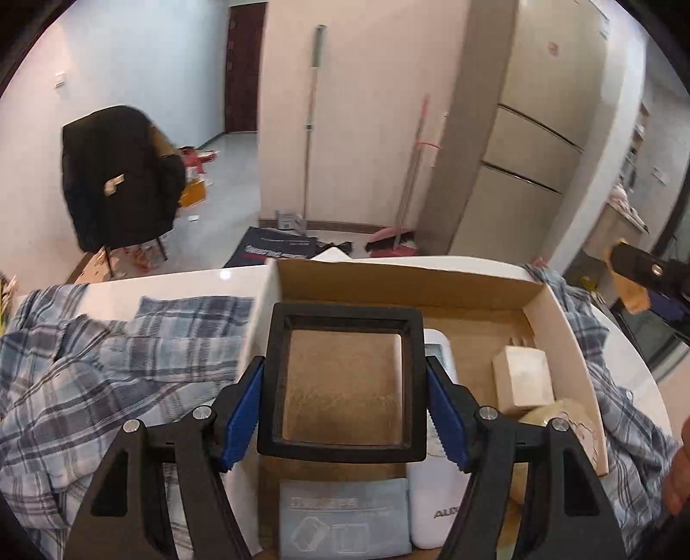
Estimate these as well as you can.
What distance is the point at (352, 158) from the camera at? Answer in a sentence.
It's about 1254 millimetres away.
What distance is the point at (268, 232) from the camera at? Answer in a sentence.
It's about 1475 millimetres away.
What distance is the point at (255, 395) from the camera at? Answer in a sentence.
It's about 93 millimetres away.
